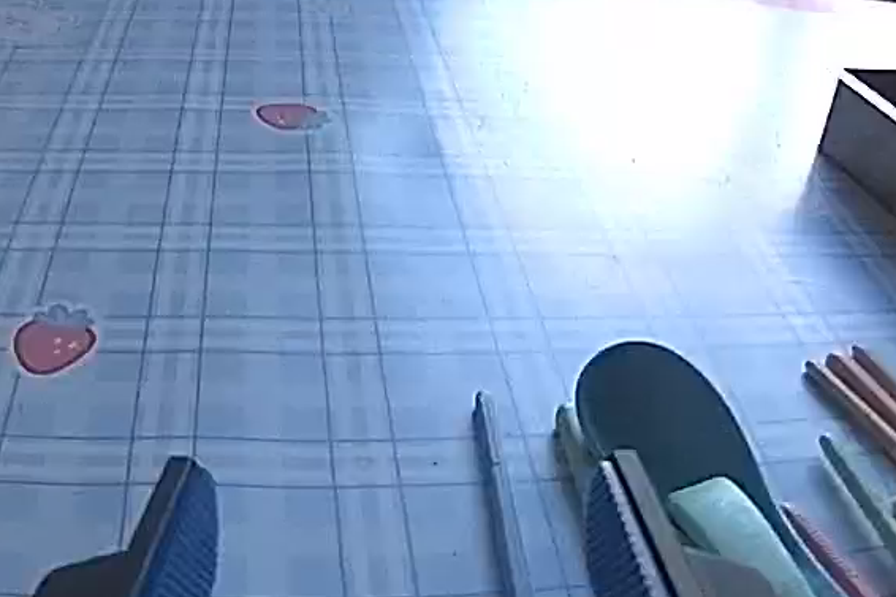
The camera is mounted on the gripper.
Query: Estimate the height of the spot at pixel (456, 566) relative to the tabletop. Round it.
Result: roughly 0 centimetres
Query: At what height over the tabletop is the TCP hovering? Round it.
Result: roughly 8 centimetres
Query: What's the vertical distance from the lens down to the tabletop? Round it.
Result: roughly 18 centimetres
